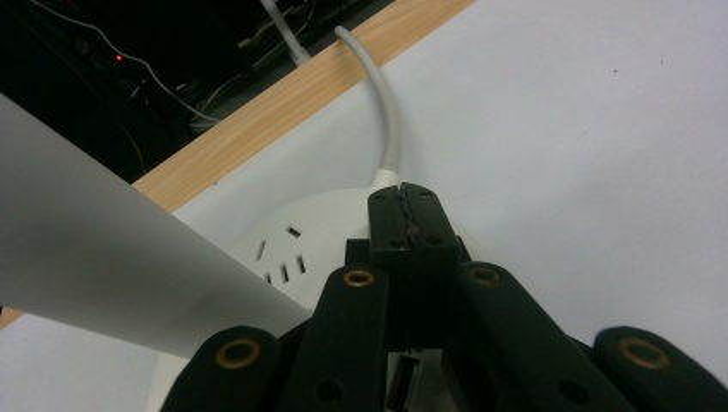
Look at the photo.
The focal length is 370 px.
the camera and the point at (545, 98) less than 7 cm apart? Return JSON.
Answer: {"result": false}
the camera and the point at (411, 96) less than 30 cm apart? Return JSON.
Answer: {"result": true}
the camera and the point at (569, 28) less than 7.8 cm apart? Return JSON.
Answer: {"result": false}
the camera and the point at (497, 148) less than 20 cm apart? Return JSON.
Answer: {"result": true}
the camera and the point at (708, 356) less than 7 cm apart? Return JSON.
Answer: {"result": false}
